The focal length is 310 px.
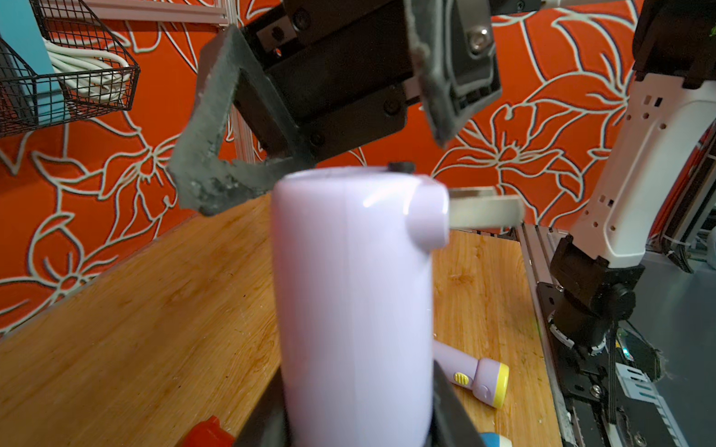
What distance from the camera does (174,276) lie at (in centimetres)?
54.8

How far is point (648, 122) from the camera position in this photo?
30.1 cm

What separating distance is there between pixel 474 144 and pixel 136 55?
698 mm

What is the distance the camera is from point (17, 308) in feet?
1.49

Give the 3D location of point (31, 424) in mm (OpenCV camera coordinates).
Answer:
(-358, 205, 351)

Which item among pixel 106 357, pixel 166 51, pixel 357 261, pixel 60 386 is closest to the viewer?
pixel 357 261

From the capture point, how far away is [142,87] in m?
0.56

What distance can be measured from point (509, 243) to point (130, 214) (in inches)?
30.16

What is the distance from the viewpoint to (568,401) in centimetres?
38.9

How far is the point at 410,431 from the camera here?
0.235ft

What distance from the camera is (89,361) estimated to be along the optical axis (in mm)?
413

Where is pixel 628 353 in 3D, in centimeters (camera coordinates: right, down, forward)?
(38.1, 17.0, 44.0)

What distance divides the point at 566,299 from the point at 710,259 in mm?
421

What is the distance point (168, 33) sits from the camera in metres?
0.58

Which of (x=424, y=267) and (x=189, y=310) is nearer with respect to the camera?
(x=424, y=267)

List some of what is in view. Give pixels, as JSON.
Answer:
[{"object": "plug", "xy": [484, 213]}, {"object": "lilac flashlight", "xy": [352, 317]}]

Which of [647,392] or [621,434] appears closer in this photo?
[621,434]

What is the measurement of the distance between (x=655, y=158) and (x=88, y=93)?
0.63 meters
